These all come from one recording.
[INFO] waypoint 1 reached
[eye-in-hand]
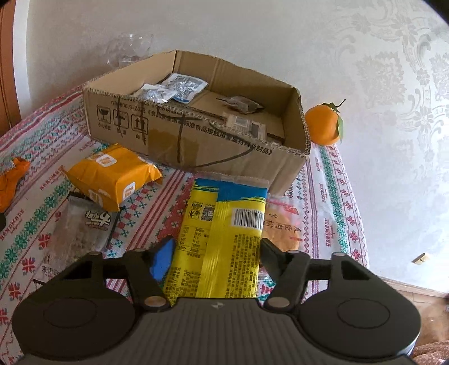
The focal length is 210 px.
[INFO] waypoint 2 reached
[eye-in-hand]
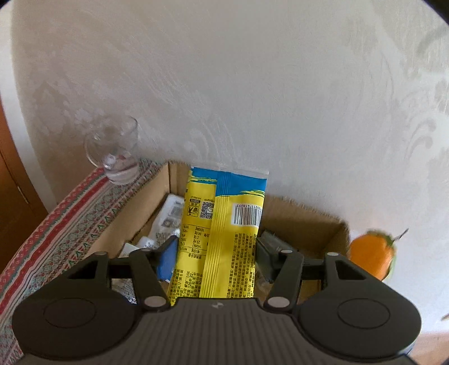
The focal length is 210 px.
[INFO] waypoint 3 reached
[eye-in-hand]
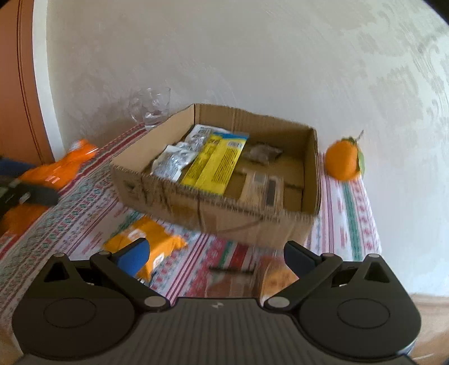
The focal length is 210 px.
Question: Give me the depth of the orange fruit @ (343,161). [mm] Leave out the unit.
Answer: 333

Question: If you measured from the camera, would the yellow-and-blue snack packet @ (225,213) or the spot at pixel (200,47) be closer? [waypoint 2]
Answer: yellow-and-blue snack packet @ (225,213)

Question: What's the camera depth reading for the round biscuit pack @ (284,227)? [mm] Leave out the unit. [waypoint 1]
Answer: 179

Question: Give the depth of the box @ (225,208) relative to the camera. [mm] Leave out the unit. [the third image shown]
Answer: 203

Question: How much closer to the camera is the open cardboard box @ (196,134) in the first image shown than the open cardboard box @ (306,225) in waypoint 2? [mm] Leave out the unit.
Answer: 64

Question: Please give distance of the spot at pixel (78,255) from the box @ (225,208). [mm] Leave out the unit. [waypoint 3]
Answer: 191

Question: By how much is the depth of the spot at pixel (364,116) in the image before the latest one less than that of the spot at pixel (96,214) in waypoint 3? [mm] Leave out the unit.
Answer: 73

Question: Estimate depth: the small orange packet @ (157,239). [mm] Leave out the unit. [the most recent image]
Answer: 203

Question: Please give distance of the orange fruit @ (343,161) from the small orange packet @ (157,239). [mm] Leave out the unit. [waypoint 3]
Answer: 339

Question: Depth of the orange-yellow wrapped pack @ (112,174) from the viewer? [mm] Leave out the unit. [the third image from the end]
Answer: 150

